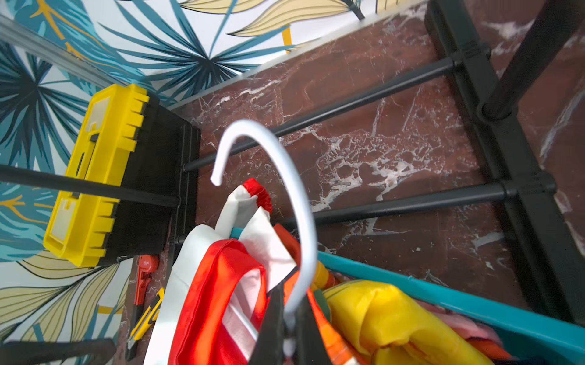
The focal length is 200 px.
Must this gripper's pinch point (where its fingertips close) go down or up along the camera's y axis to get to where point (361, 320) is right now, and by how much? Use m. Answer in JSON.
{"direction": "down", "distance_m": 0.049}

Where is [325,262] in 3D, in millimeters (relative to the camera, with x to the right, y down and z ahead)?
(38, 78, 207)

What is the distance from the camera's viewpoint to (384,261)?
0.899ft

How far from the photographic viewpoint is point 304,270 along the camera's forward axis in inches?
3.02

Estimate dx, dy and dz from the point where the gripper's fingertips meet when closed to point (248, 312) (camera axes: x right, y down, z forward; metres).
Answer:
(-0.030, 0.043, 0.060)

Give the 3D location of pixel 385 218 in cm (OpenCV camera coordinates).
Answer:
(13.7, 5.0, 28.5)

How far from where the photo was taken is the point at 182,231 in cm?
45.7

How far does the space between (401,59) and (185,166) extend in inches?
18.78

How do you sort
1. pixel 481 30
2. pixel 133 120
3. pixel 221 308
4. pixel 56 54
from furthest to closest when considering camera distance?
pixel 56 54, pixel 133 120, pixel 481 30, pixel 221 308

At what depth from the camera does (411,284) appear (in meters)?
0.167

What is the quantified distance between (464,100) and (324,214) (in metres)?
0.217

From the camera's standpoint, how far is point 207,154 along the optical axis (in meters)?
0.514

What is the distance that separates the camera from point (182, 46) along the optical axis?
0.485m

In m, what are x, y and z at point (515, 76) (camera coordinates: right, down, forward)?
(0.191, -0.080, 0.171)

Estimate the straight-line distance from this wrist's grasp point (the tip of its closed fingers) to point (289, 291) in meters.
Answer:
0.069

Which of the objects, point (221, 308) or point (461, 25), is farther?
point (461, 25)

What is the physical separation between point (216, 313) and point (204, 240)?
12.7 cm

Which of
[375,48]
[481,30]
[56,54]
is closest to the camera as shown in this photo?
[481,30]

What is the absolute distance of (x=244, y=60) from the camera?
1.669 feet

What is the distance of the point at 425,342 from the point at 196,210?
1.521ft

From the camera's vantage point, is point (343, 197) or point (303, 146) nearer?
point (343, 197)

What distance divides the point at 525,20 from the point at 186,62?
62.8 cm

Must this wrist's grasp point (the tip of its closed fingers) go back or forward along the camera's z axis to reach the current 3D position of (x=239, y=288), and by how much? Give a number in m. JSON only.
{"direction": "forward", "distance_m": 0.063}

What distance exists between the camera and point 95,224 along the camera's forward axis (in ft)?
1.270

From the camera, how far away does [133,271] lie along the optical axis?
56.3cm

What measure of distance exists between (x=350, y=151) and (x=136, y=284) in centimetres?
61.5

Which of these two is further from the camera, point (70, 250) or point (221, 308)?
point (70, 250)
